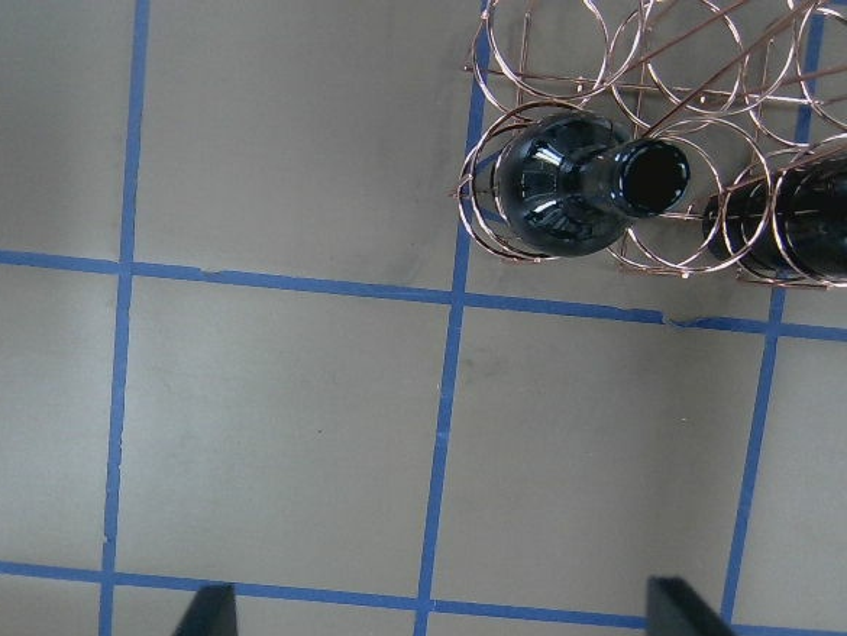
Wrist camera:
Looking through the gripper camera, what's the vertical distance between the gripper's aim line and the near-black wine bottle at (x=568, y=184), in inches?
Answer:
4.5in up
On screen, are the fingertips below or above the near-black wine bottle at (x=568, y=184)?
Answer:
below
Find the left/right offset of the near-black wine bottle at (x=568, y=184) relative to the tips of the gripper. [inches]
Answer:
2.6in right
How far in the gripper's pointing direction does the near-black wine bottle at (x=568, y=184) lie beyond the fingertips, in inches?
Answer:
approximately 5.8in
